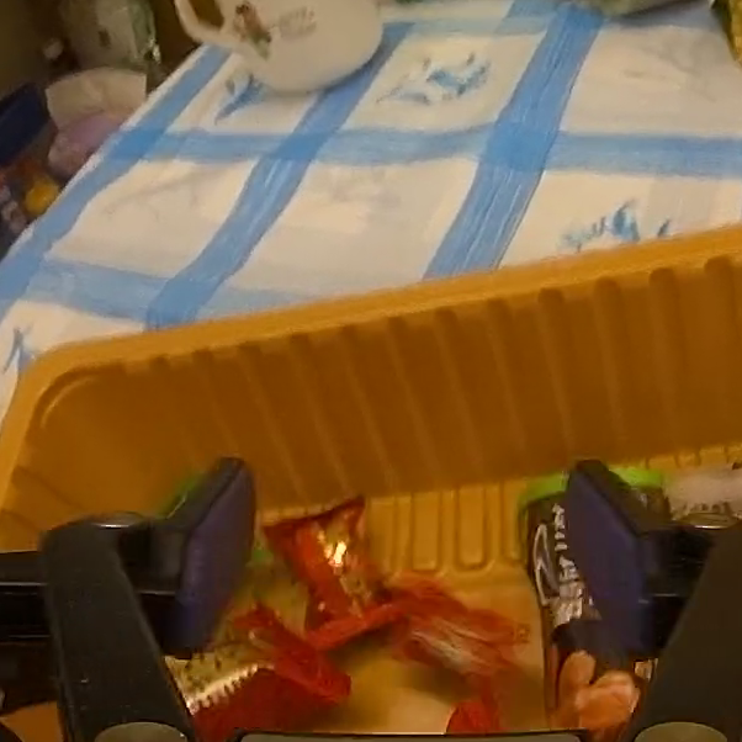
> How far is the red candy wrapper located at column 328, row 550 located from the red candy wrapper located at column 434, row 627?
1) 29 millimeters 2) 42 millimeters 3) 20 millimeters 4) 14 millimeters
2
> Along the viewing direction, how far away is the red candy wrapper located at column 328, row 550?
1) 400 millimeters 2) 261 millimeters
2
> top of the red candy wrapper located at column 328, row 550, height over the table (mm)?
20 millimeters
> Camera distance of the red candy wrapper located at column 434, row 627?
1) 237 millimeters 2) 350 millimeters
1
